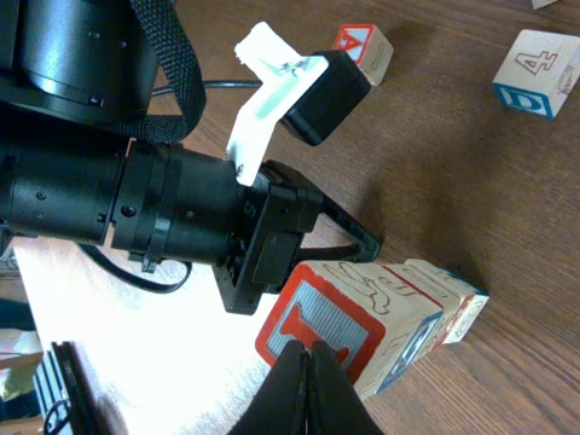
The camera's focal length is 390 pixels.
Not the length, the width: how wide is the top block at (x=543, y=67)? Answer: 0.039 m
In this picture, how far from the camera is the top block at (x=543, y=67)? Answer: 0.194 m
